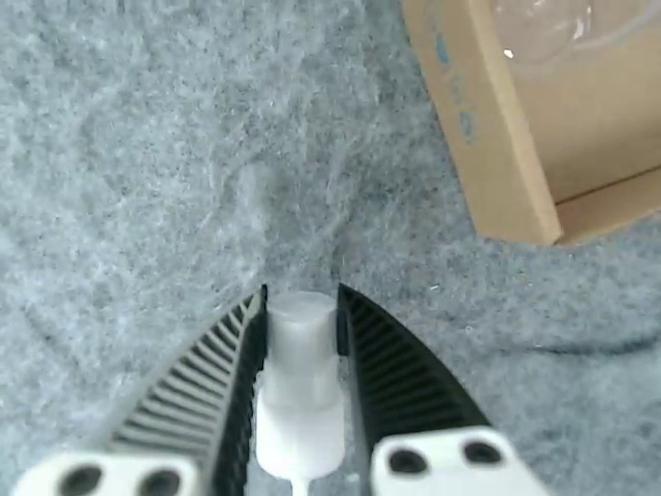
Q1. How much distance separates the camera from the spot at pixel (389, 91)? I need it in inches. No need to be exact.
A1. The spot at pixel (389, 91) sits about 6 inches away.

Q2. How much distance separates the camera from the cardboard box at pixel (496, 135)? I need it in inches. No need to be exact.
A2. The cardboard box at pixel (496, 135) sits about 5 inches away.

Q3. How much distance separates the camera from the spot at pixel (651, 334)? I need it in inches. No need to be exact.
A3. The spot at pixel (651, 334) sits about 7 inches away.

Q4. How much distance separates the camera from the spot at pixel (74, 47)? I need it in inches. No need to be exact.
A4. The spot at pixel (74, 47) sits about 6 inches away.

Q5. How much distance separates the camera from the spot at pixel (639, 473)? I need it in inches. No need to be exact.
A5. The spot at pixel (639, 473) sits about 7 inches away.

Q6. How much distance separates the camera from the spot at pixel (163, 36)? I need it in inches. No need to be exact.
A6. The spot at pixel (163, 36) sits about 6 inches away.

